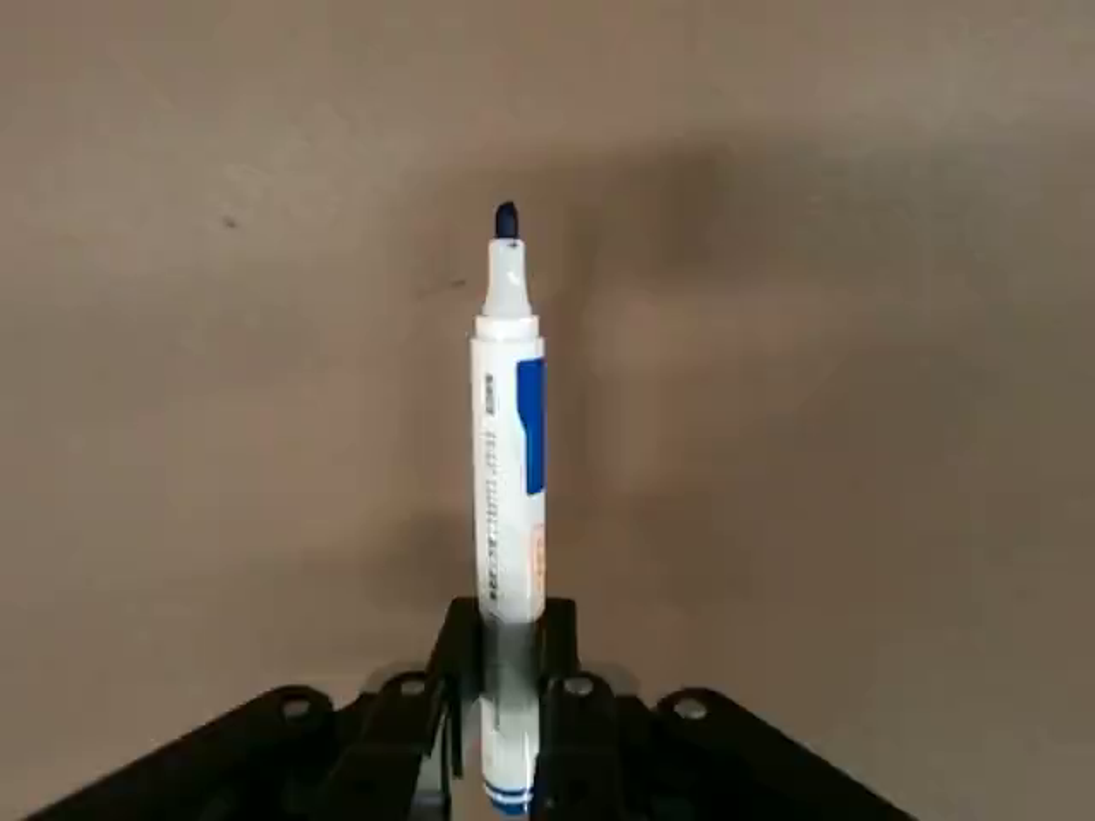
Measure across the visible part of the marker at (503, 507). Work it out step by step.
Physical size ≈ 1.4 cm
Endpoints: (474, 507), (543, 507)
Apparent size = 543 - 474 = 69 px
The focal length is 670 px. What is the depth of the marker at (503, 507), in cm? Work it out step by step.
Distance = focal length · physical size / apparent size = 670 · 1.4 / 69 = 13.6 cm
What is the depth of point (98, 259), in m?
0.157
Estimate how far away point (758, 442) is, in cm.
17.3
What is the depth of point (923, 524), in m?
0.180
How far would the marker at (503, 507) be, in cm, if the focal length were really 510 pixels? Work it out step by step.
Distance = focal length · physical size / apparent size = 510 · 1.4 / 69 = 10.3 cm
